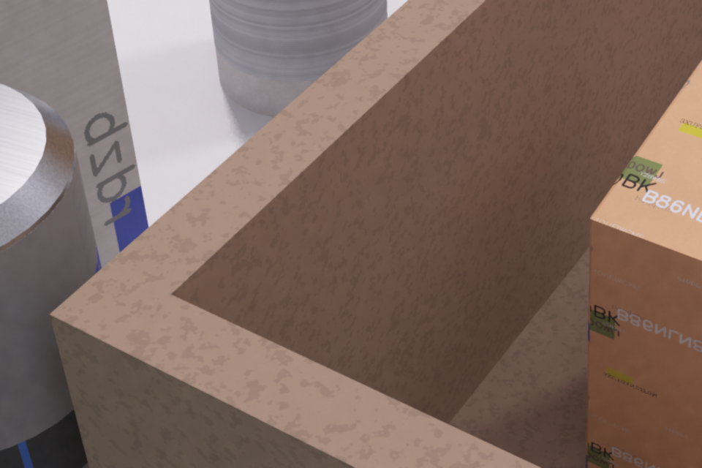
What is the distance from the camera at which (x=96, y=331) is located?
221mm

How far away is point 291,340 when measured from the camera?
0.27 meters

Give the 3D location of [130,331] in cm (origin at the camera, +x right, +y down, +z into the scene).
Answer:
(-3.4, 1.5, 22.1)

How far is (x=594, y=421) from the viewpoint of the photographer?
0.32 m

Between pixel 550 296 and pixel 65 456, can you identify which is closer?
pixel 65 456

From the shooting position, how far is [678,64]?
1.361 feet

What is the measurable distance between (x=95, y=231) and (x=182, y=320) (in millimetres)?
171

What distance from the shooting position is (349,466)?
7.84 inches

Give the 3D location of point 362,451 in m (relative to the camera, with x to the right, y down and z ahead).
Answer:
(0.002, 0.031, 0.201)

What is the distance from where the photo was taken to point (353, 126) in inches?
10.19

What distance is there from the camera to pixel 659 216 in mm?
271

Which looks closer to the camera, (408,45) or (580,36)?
(408,45)

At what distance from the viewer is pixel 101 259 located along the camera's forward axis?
1.292 ft

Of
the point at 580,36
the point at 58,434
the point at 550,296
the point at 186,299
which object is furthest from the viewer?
the point at 550,296

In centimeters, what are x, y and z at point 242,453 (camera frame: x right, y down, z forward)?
(-1.7, 3.3, 21.5)

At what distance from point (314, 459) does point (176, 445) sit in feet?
0.10

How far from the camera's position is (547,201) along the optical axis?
1.184ft

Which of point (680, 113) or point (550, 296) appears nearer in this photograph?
point (680, 113)

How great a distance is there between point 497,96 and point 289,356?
0.12 meters

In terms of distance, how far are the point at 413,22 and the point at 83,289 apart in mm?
93

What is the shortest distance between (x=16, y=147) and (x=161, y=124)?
228 millimetres

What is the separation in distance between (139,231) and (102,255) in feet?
0.04

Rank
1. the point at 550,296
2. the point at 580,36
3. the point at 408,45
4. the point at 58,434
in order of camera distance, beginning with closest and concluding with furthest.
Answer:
the point at 58,434 → the point at 408,45 → the point at 580,36 → the point at 550,296
